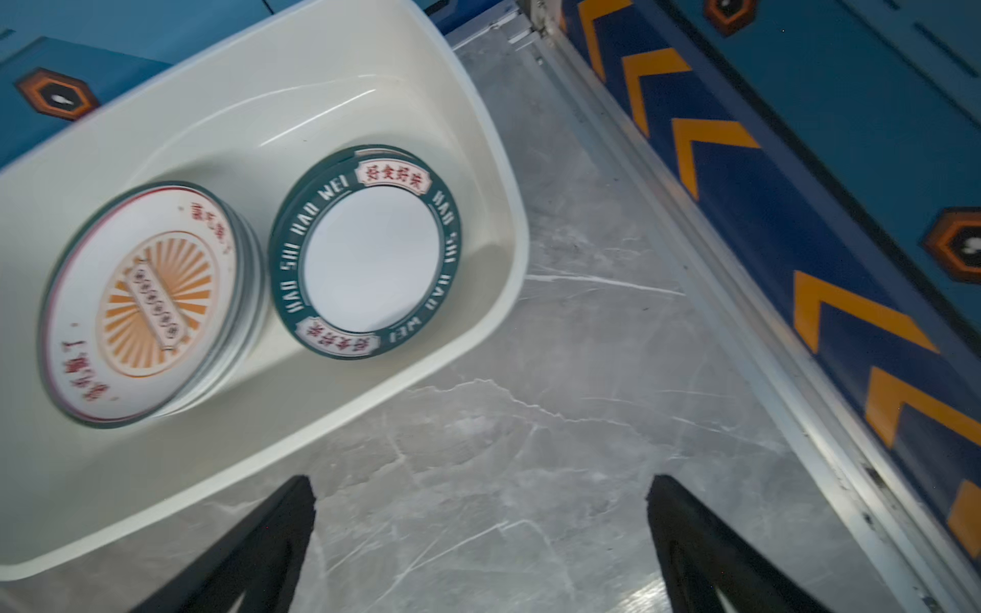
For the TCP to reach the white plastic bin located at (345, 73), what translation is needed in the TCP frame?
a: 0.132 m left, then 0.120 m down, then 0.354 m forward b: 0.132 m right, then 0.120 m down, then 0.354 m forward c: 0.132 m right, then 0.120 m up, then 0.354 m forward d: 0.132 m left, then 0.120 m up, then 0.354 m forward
d: 0.132 m left, then 0.120 m up, then 0.354 m forward
